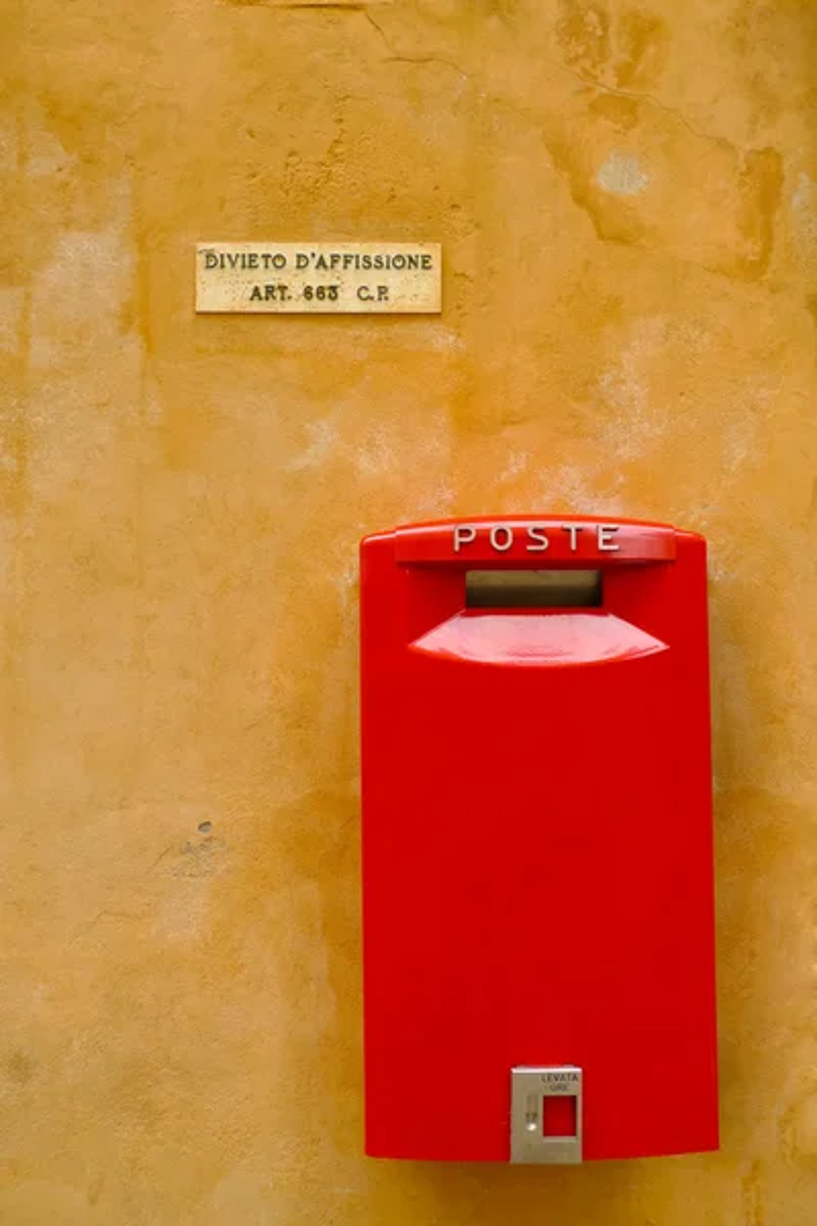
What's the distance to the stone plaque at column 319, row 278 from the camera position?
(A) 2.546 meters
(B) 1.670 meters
(B)

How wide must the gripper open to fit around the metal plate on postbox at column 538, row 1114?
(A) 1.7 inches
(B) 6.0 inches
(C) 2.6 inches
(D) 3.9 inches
(C)

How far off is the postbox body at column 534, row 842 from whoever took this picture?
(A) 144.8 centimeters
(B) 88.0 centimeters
(A)

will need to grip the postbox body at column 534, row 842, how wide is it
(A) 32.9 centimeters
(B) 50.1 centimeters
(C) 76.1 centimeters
(A)

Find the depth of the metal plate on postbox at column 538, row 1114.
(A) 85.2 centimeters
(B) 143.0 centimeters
(B)

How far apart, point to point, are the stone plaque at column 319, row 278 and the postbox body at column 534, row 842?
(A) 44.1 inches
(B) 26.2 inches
(B)

